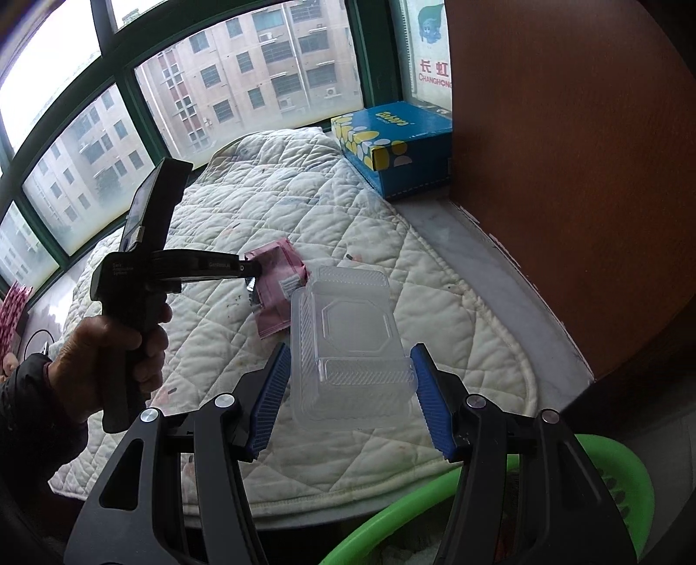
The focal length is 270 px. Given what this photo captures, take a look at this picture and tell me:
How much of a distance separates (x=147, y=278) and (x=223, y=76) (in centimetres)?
62.8

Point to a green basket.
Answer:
(609, 478)

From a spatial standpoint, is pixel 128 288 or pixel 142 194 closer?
pixel 128 288

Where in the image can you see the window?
(217, 87)

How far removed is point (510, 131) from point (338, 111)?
0.594m

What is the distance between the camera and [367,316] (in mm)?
139

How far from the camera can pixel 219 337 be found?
264mm

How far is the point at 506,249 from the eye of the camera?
0.261m

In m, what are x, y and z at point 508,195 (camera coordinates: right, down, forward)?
(0.158, -0.086, 0.224)

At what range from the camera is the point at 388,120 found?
0.374 metres

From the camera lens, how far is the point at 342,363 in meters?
0.114

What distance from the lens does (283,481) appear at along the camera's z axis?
161 mm

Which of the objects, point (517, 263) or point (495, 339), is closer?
point (495, 339)

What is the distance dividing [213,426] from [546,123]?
0.261m

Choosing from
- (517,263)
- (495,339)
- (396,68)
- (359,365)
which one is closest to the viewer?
(359,365)

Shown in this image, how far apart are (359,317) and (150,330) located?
0.162m

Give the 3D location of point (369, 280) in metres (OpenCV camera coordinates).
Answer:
(0.011, -0.001, 0.158)

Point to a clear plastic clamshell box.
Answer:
[348,343]

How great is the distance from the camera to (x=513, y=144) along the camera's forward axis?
18.4cm

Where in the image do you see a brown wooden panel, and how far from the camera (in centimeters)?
(565, 174), 14.2 centimeters

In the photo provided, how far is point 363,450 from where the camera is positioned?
171 millimetres
